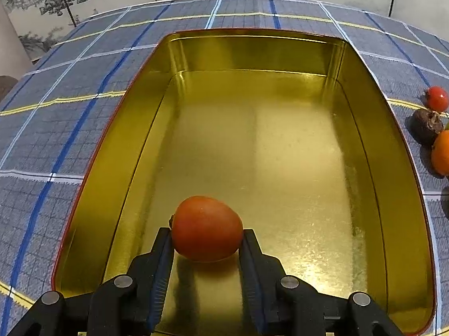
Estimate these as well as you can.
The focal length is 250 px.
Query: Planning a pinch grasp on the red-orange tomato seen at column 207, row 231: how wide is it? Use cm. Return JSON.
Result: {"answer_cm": 3.1}
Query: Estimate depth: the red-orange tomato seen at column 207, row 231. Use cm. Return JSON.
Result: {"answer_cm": 9.7}
